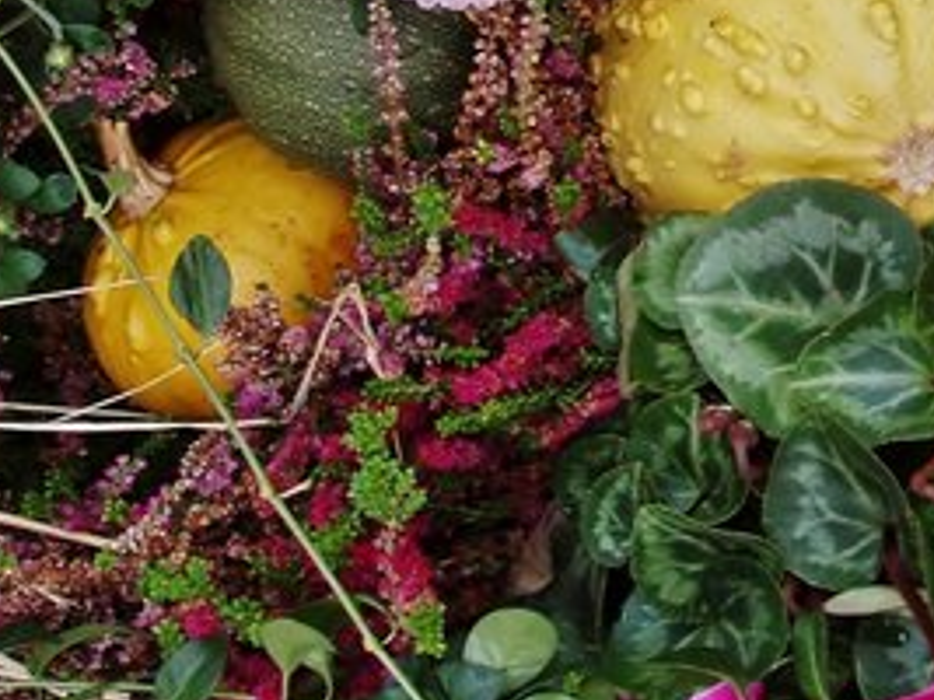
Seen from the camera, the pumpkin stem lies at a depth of 72.6 cm.
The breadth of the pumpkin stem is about 0.8 cm.
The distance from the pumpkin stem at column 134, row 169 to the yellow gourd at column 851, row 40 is 15.7 cm.
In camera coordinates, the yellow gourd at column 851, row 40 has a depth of 67.1 cm.
